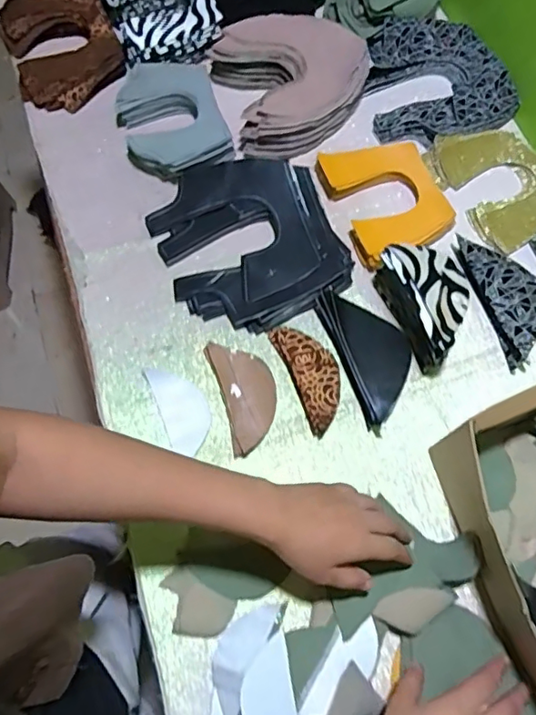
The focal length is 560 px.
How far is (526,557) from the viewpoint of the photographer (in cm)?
52.4

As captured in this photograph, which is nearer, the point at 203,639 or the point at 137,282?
the point at 203,639

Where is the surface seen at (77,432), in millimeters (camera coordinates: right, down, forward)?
(-126, 49, 383)

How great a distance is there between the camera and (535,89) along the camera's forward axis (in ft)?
2.25

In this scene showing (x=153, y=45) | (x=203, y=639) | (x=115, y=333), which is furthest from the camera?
(x=153, y=45)

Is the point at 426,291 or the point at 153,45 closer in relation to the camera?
the point at 426,291

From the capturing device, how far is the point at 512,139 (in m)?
0.69

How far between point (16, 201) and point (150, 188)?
0.94 meters

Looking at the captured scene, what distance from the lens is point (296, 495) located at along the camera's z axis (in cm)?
45.4

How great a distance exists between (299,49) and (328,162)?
0.17 metres

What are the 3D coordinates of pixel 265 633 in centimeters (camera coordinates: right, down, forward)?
(-0.2, 23.5, 49.5)

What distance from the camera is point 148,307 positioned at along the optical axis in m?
0.62

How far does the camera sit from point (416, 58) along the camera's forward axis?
2.396 ft

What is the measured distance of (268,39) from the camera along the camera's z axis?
710 millimetres

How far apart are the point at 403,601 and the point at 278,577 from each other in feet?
0.36

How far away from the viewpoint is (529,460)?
558 millimetres

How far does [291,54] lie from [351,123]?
0.12 meters

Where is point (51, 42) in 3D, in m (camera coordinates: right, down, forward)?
(-0.283, -0.414, 0.730)

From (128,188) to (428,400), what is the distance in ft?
1.38

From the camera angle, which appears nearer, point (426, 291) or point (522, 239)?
point (426, 291)

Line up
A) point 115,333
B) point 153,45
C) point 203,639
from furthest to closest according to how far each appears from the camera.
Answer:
1. point 153,45
2. point 115,333
3. point 203,639

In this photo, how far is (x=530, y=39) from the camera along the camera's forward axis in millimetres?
667

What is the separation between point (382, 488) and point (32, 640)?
1.146ft
